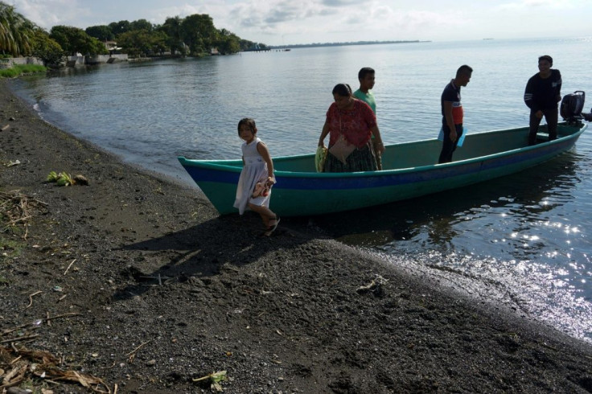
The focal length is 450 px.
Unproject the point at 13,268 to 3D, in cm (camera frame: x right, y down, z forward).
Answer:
(-302, 76, 486)

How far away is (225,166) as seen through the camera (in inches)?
254

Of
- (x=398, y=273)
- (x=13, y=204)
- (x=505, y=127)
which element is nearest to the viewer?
(x=398, y=273)

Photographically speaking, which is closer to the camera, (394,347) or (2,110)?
(394,347)

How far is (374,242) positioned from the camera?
6.93 meters

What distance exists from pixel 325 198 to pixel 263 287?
104 inches

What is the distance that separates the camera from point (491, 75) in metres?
38.4

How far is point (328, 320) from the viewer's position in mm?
4457

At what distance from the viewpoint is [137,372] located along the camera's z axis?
11.3 feet

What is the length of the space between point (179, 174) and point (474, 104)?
1719cm

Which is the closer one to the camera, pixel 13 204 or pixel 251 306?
pixel 251 306

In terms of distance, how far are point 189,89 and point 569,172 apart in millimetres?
30538

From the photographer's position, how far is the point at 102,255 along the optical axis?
5551 mm

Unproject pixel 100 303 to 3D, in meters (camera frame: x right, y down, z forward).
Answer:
(-1.90, 1.03, 4.41)

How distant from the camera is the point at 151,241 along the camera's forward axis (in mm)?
6207

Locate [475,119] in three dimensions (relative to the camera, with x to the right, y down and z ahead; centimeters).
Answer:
(770, -333, 1948)

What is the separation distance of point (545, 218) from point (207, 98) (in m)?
25.0

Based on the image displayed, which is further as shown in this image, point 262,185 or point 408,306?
point 262,185

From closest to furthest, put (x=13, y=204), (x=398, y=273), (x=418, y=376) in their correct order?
(x=418, y=376) < (x=398, y=273) < (x=13, y=204)

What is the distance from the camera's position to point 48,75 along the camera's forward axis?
5209 centimetres

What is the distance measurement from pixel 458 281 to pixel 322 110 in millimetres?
18046

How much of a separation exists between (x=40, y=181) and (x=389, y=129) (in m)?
12.9

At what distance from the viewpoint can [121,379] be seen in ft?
11.0
